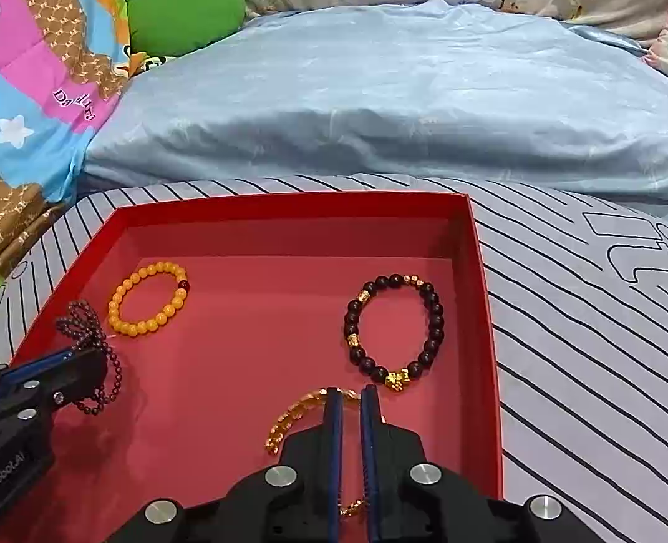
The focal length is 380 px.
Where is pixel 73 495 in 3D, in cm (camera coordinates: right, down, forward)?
(-14.3, 11.5, 14.7)

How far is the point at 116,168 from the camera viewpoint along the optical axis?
434 mm

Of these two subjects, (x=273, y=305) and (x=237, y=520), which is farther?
(x=273, y=305)

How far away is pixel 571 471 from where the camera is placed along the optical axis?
0.428 ft

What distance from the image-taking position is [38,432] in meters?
0.086

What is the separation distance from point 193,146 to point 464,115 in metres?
0.293

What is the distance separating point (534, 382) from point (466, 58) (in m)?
0.504

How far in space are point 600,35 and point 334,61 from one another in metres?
0.799

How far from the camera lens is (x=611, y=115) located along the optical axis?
34.2cm

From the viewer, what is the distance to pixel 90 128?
45.4 centimetres

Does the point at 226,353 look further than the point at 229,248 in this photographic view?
No

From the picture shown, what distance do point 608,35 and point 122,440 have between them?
4.084ft

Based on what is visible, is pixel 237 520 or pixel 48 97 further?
pixel 48 97

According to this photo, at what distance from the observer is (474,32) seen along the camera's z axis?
2.161 ft

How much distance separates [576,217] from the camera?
256 mm

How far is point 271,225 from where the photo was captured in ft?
0.787

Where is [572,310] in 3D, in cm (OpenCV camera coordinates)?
(13.8, 2.0, 19.4)

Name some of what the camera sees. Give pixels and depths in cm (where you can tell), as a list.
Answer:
- dark bead bracelet (395, 329)
- gold open bangle (295, 417)
- red tray (476, 285): 16.6 cm
- yellow bead bracelet (148, 297)
- striped cloth (628, 359): 16.3 cm
